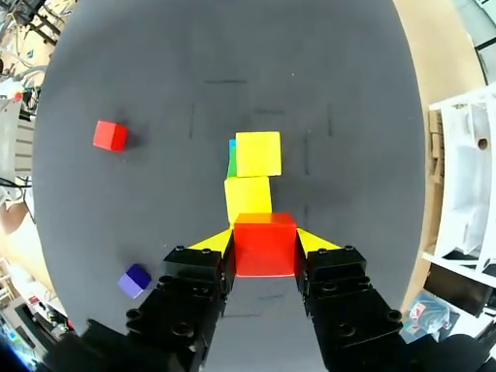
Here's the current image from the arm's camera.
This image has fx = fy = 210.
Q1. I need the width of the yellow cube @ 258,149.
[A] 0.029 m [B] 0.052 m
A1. [A] 0.029 m

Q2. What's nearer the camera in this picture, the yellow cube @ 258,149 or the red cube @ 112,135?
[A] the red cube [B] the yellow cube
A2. [B] the yellow cube

